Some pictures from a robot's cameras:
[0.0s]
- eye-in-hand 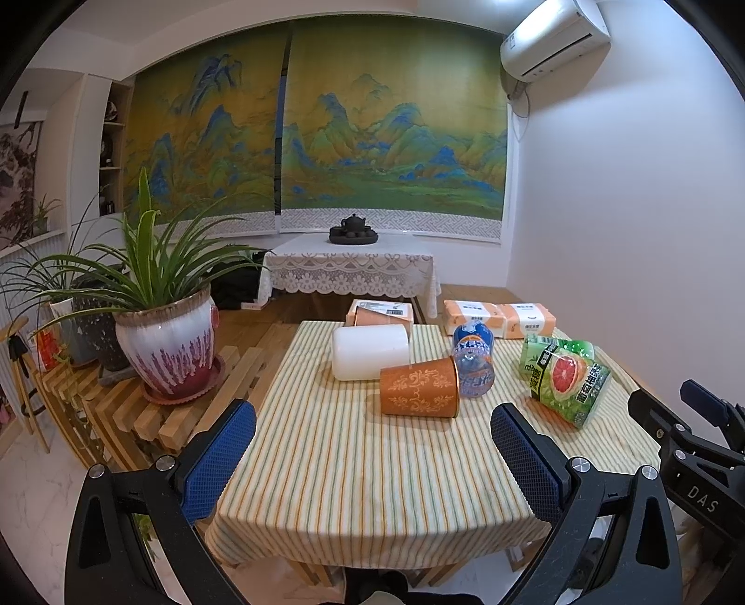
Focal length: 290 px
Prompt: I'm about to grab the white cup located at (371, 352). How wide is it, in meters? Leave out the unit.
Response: 0.095

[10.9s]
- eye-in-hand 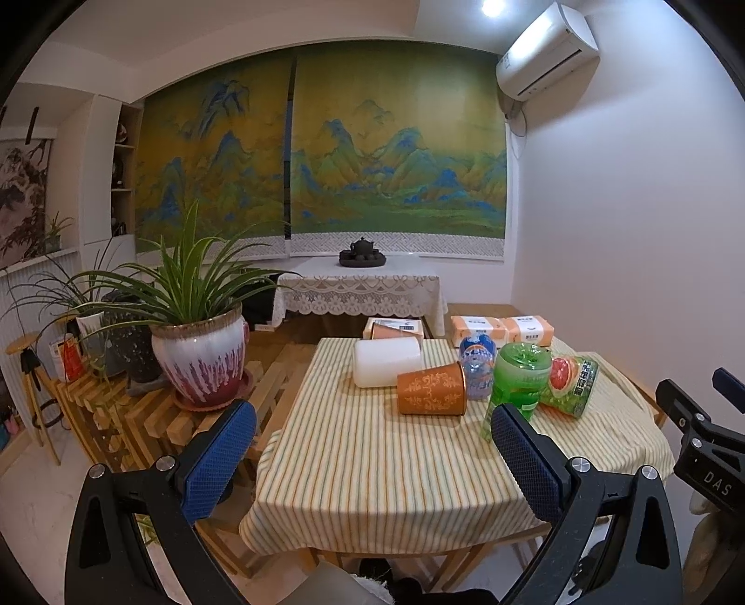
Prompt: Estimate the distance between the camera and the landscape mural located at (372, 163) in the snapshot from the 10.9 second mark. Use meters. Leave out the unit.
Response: 1.688

